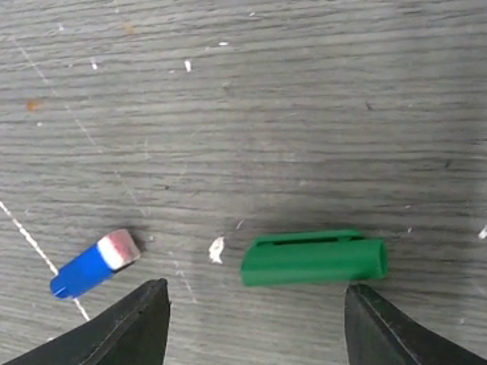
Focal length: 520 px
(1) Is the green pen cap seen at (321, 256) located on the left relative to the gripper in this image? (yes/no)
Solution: No.
